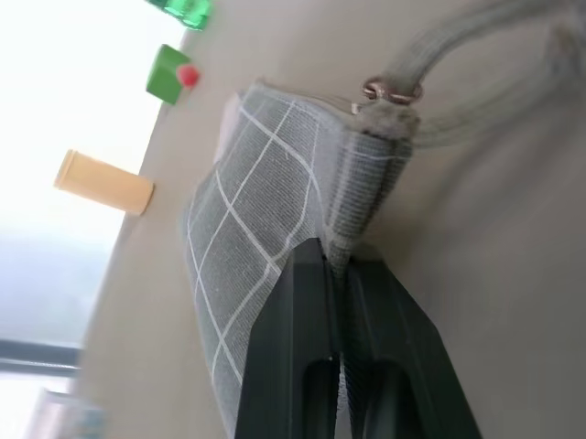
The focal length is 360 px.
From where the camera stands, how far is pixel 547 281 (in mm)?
85

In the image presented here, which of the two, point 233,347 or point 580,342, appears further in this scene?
point 233,347

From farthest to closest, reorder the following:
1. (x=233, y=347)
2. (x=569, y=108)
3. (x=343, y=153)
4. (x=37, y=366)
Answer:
(x=37, y=366) → (x=233, y=347) → (x=569, y=108) → (x=343, y=153)

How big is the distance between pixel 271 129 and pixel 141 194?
41.0 centimetres

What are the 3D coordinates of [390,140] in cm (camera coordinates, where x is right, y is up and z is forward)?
(1.7, 1.4, 6.4)

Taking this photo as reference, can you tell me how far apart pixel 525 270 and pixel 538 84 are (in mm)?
52

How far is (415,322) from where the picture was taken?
6.6 cm

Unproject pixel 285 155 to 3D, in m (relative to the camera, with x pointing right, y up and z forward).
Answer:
(-0.003, 0.024, 0.135)

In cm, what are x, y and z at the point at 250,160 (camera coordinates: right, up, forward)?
(-1.9, 2.7, 16.1)

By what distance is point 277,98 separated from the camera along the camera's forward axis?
15.9 cm

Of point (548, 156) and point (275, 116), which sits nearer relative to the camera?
point (548, 156)

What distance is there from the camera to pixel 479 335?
9.1 cm

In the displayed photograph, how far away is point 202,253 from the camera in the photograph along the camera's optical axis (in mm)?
173

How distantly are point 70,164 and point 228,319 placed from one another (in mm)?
445

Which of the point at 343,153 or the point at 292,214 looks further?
the point at 292,214

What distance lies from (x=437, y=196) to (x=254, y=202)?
0.070 metres

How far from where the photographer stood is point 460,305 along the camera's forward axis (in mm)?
97

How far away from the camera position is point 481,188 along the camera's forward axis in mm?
104

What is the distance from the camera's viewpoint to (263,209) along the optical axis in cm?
13.9

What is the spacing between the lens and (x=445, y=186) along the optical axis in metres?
0.112

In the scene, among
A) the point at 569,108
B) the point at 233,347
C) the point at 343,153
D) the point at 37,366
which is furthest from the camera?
the point at 37,366

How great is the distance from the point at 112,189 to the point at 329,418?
1.660 feet
